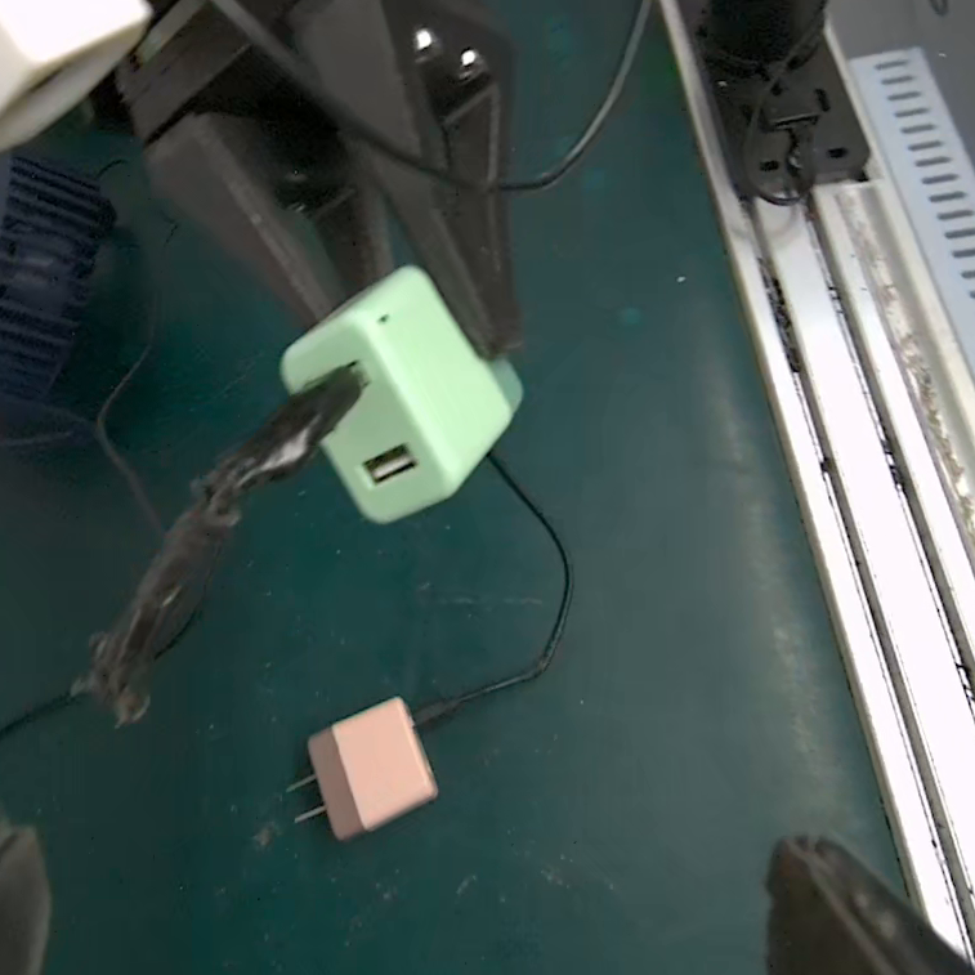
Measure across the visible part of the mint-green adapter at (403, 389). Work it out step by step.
Real size ≈ 4.0 cm
Opposite edges: (348, 301), (463, 482)
Size in pixels = sqrt((463 - 348)^2 + (482 - 301)^2) = 214 px
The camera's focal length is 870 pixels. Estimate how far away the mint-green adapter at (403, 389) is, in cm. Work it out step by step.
Distance = focal length * real size / size in pixels = 870 * 4.0 / 214 = 16.3 cm
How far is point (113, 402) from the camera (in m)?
0.482
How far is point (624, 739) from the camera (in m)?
0.373
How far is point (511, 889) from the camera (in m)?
0.357
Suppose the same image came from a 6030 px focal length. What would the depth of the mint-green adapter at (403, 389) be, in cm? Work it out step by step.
Distance = focal length * real size / size in pixels = 6030 * 4.0 / 214 = 112.7 cm
